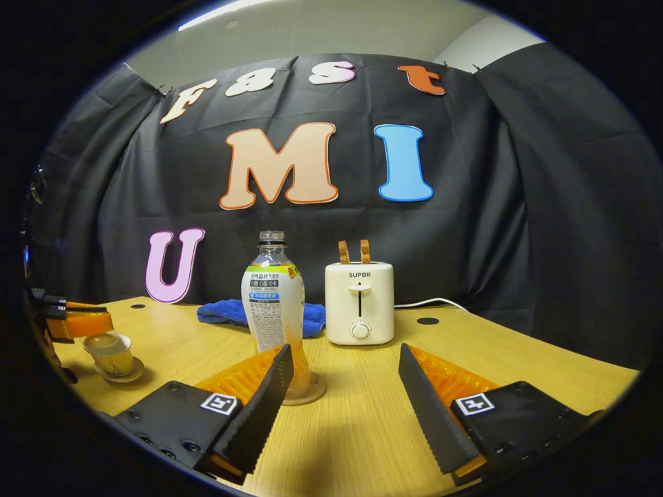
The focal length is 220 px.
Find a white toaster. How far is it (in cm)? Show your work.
Location: (358, 281)
Opposite edges: (325, 304), (394, 303)
Size in the image = √((394 - 325)² + (304 - 303)²) = 69 px
Real size ≈ 12.7 cm
Distance from the camera = focal length × real size / size in the image = 220 × 12.7 / 69 = 40.5 cm
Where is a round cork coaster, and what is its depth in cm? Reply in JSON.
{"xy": [315, 391], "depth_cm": 23.6}
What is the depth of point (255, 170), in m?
0.64
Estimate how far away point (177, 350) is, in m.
0.29
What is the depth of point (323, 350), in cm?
38.4
